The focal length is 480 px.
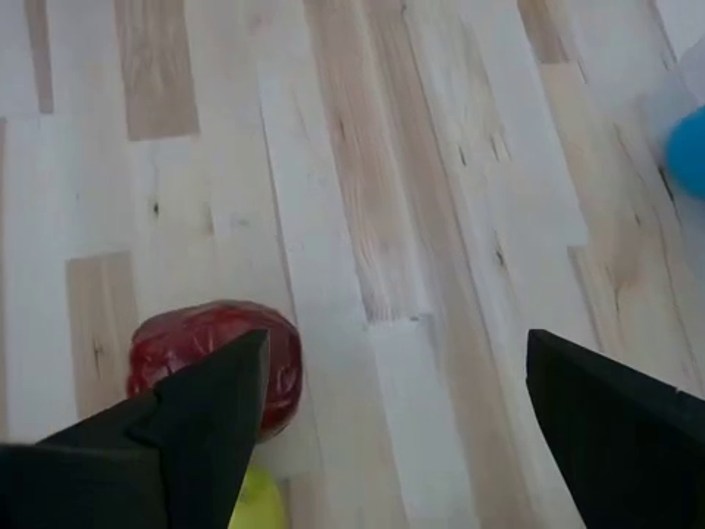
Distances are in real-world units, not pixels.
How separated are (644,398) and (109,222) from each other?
12.05 inches

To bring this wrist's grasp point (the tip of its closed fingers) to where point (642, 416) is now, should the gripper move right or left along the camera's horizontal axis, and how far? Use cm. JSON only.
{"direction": "right", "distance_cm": 3.1}

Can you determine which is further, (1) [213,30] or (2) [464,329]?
(1) [213,30]

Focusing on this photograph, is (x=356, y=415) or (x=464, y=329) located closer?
(x=356, y=415)

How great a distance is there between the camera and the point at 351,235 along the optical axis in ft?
1.056

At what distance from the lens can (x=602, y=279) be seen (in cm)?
34.3

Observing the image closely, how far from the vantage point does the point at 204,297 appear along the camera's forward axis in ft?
0.978

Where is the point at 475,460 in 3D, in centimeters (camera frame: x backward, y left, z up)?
(-29.9, -7.7, -12.4)

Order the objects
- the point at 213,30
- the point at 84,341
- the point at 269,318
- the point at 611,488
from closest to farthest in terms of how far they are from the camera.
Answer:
the point at 611,488 → the point at 269,318 → the point at 84,341 → the point at 213,30

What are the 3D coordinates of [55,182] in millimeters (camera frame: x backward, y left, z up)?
(-300, 188, 52)

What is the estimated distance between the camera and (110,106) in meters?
0.318

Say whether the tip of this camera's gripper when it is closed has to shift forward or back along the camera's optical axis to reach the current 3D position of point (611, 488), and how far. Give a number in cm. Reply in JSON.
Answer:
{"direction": "back", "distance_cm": 3.4}

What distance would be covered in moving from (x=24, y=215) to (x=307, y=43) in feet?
0.733

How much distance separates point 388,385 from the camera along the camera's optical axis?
0.302 m

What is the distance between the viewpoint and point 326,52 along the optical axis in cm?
35.3

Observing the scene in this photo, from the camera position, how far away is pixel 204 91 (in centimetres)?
33.0

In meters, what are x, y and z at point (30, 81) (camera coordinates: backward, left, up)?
(-0.313, 0.213, 0.121)

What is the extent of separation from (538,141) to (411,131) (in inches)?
3.91

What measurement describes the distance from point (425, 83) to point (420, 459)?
0.871 ft

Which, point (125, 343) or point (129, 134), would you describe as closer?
point (125, 343)

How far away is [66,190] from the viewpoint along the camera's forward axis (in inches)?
11.83

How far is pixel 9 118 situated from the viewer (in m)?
0.306

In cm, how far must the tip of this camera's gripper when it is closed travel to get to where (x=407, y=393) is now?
20.5

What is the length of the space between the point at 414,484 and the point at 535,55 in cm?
33.4

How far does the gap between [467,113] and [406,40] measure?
0.075m

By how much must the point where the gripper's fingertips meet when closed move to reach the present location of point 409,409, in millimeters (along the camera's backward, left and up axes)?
(-191, -25, -72)

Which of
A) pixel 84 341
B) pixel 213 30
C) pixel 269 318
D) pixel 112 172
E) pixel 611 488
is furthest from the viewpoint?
pixel 213 30
